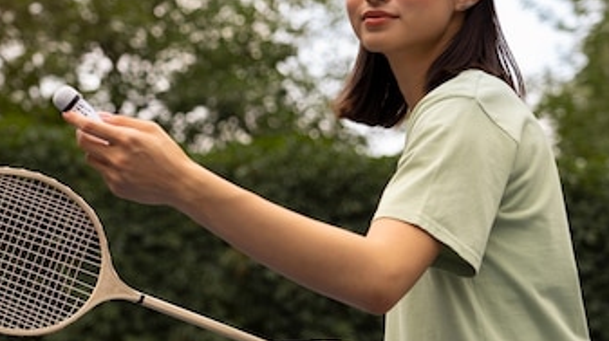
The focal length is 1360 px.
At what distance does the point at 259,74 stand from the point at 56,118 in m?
2.05

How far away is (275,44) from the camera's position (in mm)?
12537

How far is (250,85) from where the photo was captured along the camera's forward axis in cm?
1164

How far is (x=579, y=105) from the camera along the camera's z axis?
524 inches

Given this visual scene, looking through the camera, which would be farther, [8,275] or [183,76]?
[183,76]

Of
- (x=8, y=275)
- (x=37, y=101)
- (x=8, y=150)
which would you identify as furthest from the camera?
(x=37, y=101)

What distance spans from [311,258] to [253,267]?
204 inches

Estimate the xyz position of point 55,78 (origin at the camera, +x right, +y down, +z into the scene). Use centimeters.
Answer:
(-210, -78, 1141)

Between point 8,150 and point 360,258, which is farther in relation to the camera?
point 8,150

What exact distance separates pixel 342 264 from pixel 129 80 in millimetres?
10050

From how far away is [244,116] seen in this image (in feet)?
38.3

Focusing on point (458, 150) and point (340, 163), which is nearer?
point (458, 150)

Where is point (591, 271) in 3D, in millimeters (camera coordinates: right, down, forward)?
(1514, 533, 7313)

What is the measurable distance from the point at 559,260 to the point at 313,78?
10686 mm

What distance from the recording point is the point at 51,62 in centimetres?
1123

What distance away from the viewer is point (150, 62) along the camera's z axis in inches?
465

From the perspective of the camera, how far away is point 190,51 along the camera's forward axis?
1195cm

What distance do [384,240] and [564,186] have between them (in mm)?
5683

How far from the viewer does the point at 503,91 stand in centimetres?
202

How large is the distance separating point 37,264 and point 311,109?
955 centimetres

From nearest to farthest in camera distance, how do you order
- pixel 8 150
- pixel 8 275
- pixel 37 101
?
1. pixel 8 275
2. pixel 8 150
3. pixel 37 101

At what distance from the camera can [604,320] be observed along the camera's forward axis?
24.0ft

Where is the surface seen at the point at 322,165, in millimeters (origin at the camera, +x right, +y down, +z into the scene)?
(93, -28, 7072)
